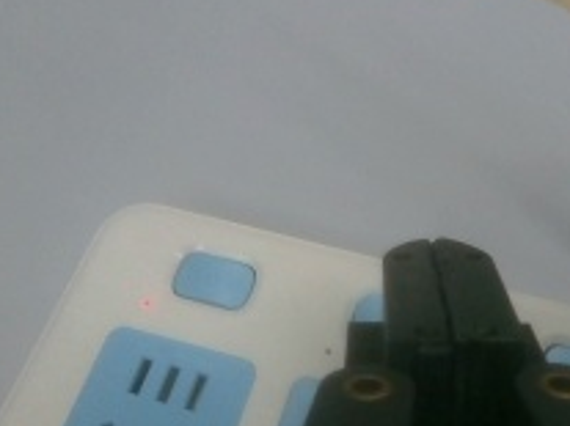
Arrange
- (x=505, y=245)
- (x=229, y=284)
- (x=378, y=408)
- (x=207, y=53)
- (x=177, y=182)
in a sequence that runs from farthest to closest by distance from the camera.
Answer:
(x=207, y=53) > (x=177, y=182) > (x=505, y=245) > (x=229, y=284) > (x=378, y=408)

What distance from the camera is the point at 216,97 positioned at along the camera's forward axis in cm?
20.6

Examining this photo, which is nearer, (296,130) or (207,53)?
(296,130)

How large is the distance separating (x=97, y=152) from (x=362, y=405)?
15.5 cm

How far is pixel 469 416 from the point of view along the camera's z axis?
0.246ft

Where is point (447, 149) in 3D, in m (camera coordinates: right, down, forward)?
(0.052, -0.020, 0.186)

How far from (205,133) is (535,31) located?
12.1 centimetres

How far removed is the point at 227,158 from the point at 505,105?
92mm

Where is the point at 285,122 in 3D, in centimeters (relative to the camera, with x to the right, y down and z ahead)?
(0.1, -2.9, 19.8)

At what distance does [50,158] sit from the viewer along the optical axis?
20.1 centimetres

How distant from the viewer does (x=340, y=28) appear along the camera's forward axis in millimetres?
216

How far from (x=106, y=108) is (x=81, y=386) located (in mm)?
105

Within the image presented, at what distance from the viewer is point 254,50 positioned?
0.215m

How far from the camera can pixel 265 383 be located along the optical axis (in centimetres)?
12.7

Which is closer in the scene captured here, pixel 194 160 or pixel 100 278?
pixel 100 278

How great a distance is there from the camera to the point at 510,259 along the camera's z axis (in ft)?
0.543

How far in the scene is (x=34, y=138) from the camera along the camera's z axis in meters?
0.205

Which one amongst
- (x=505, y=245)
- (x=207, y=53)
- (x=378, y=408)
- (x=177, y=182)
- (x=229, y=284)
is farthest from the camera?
(x=207, y=53)

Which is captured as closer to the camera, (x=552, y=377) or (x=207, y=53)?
(x=552, y=377)

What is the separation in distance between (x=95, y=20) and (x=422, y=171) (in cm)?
13.1

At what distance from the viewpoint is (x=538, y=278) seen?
161 millimetres

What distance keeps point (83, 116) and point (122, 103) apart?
13 mm

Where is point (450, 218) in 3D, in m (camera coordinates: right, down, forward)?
(0.049, 0.002, 0.174)
